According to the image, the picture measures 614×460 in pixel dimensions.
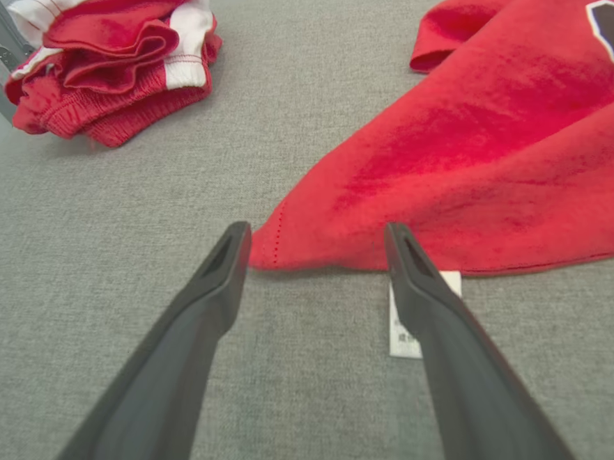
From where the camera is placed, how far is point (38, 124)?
0.19 metres

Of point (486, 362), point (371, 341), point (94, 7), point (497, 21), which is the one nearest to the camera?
point (486, 362)

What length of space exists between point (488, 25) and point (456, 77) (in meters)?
0.04

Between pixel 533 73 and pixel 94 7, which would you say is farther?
pixel 94 7

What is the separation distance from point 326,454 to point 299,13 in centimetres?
31.4

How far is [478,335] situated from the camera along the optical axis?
0.07 metres

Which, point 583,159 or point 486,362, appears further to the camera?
point 583,159

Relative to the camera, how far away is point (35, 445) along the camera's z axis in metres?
0.13

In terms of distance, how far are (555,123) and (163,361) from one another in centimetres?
18.0

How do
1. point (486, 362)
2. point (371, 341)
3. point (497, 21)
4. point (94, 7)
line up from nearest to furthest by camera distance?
point (486, 362) < point (371, 341) < point (497, 21) < point (94, 7)

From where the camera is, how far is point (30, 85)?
0.20 meters

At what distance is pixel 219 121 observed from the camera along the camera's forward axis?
0.21 meters

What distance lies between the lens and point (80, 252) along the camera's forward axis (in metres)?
0.17

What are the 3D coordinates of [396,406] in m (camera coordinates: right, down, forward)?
(0.031, 0.060, 0.118)

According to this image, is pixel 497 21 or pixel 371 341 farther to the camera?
pixel 497 21

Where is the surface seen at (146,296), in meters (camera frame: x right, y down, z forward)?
(-0.070, 0.029, 0.150)

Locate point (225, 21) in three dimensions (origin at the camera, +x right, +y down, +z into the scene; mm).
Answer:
(-75, -193, 300)

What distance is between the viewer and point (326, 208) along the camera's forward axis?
135 mm

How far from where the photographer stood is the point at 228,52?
259 millimetres

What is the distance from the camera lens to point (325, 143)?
0.593ft

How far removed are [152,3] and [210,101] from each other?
6.9 centimetres

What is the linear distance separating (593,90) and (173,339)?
7.84 inches

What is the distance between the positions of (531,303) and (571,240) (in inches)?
1.23
